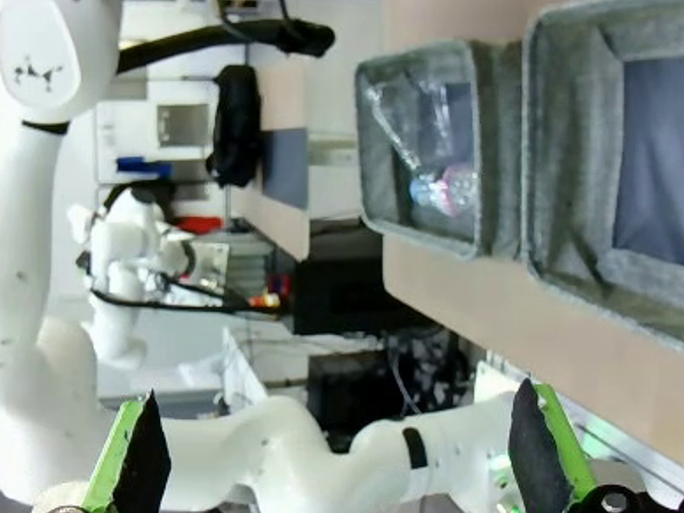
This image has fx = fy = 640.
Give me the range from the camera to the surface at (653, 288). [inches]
It's roughly 19 in from the lens.
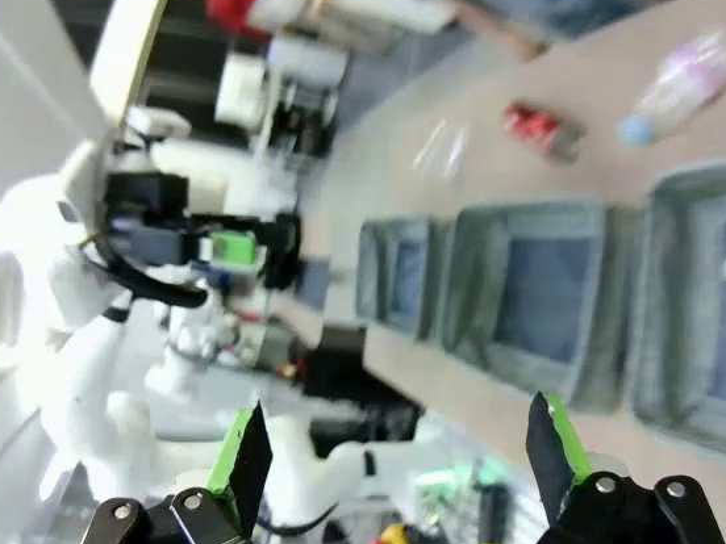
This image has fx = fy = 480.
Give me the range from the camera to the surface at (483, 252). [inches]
It's roughly 27 in from the lens.
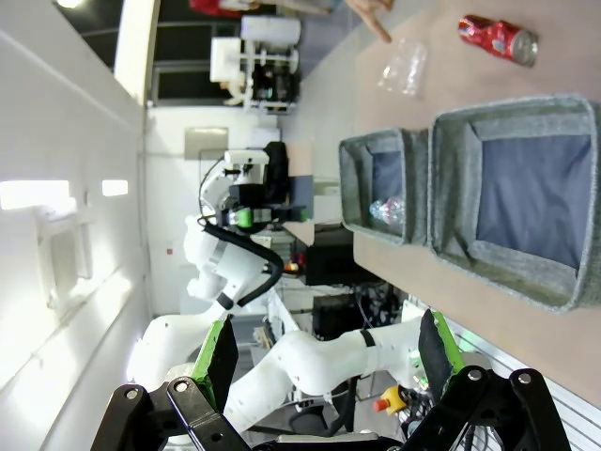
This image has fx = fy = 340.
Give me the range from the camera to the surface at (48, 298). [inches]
It's roughly 81 in from the lens.
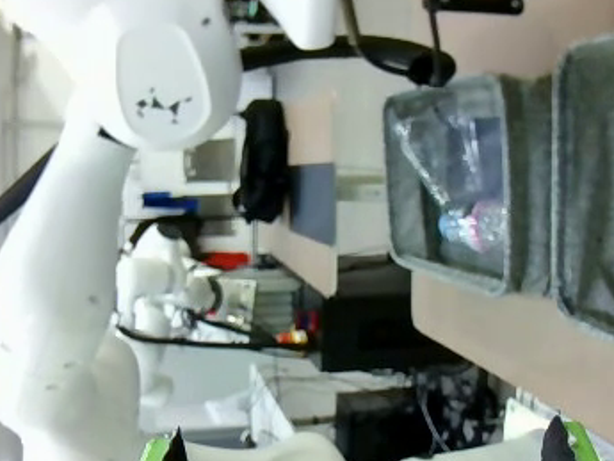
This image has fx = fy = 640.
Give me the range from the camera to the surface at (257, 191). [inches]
It's roughly 88 in from the lens.
